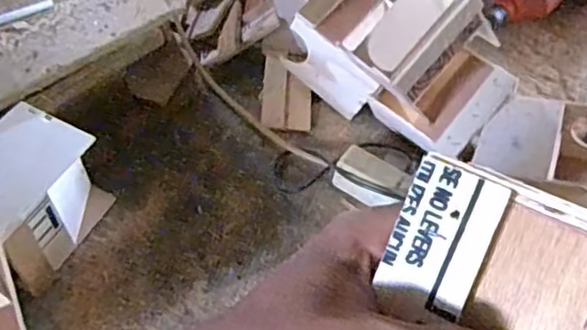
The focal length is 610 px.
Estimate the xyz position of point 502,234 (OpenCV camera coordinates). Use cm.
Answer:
(7.4, 2.4, 21.6)

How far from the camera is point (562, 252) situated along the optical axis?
211 millimetres

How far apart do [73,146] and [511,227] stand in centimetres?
56.8

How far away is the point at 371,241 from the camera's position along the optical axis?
0.761 ft

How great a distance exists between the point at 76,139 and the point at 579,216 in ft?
1.919

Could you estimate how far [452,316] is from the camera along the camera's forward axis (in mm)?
218

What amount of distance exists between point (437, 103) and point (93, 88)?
453 mm

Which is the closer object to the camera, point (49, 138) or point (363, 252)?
point (363, 252)

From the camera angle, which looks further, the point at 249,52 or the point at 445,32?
the point at 249,52

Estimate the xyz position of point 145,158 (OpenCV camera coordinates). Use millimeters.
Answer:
(-202, -10, 849)

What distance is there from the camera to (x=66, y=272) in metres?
0.743

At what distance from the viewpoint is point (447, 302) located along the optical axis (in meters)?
0.218

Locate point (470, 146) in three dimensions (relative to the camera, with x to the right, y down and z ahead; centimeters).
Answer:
(22.8, -2.4, 78.5)

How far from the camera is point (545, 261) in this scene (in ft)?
0.698

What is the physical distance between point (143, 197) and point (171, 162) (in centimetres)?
6.1

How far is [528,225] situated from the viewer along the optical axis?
21.3 centimetres

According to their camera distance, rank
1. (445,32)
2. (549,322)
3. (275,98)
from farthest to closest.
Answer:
1. (275,98)
2. (445,32)
3. (549,322)

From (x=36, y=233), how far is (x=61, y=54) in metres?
0.217

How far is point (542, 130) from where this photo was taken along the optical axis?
30.50 inches

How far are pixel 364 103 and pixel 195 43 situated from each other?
28.8cm

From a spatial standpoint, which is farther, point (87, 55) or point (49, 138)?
point (87, 55)

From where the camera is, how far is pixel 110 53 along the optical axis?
77.7cm

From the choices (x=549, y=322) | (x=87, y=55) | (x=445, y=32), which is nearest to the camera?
(x=549, y=322)
